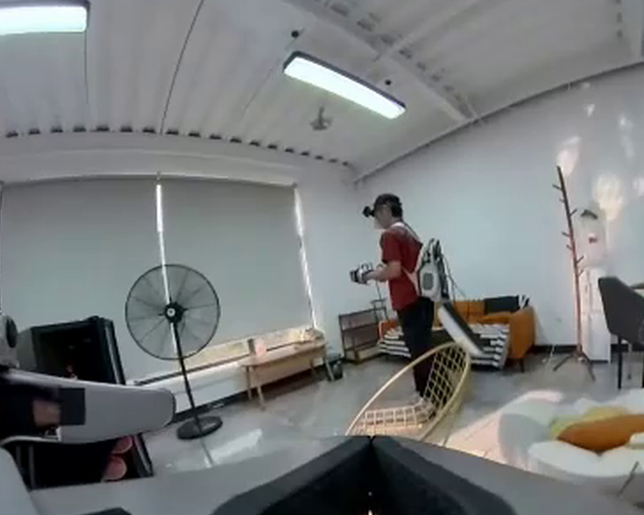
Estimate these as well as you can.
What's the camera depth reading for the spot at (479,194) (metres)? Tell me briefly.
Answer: Maybe 2.67 m.
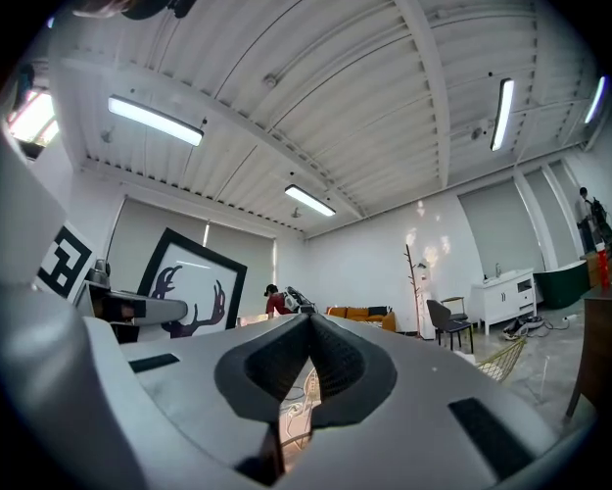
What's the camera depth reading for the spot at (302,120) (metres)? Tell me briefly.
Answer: Maybe 1.35 m.
